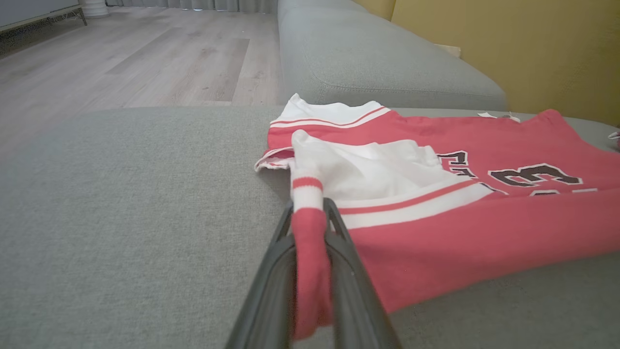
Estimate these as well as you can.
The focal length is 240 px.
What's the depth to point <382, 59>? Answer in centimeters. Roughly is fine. 60 centimeters
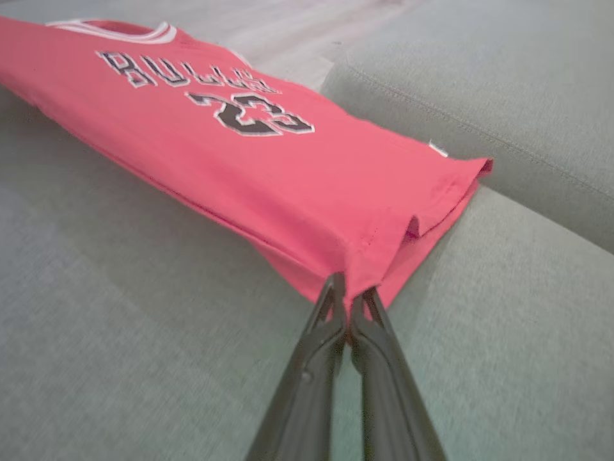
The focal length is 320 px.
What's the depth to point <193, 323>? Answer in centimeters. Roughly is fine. 17 centimeters
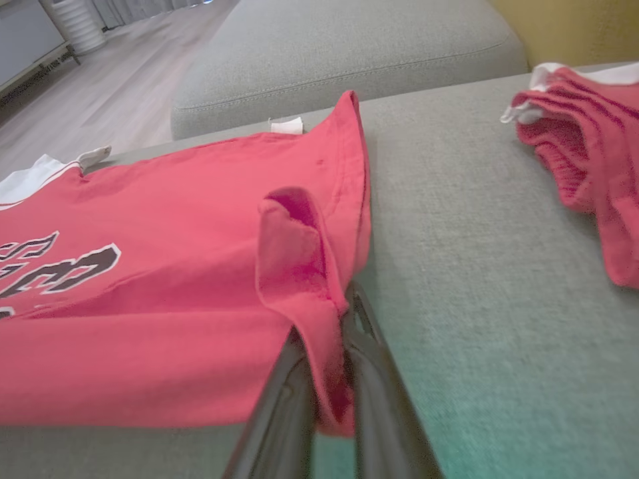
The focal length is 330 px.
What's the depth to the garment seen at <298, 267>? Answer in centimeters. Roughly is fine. 11 centimeters
